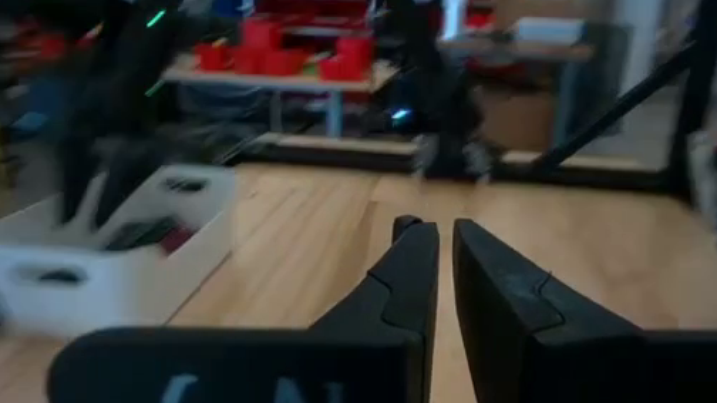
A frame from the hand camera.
sideways and up-down end effector shift to the white bin at [138, 282] = Left by 221 millimeters / down by 152 millimeters.
the white bin at [138, 282] distance from lens = 355 millimeters.
